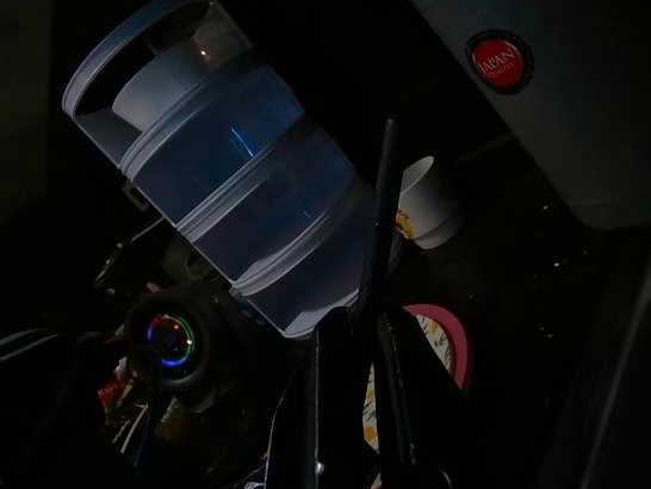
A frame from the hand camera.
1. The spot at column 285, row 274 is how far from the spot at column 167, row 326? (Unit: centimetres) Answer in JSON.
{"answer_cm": 22.6}
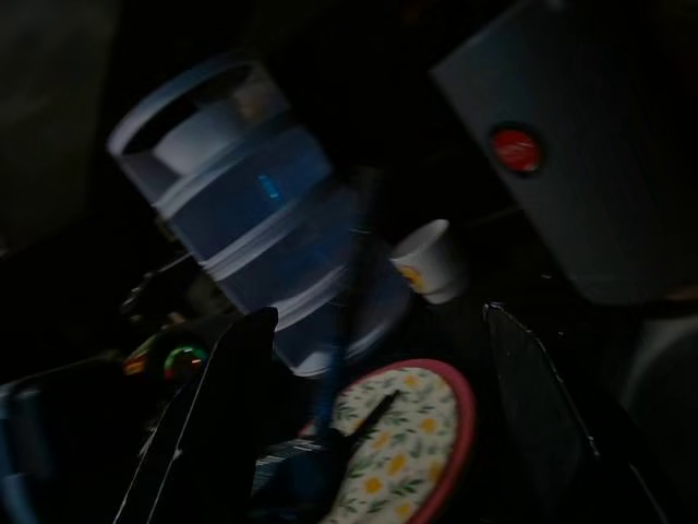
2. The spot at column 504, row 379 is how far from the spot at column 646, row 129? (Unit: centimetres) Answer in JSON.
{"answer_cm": 27.9}
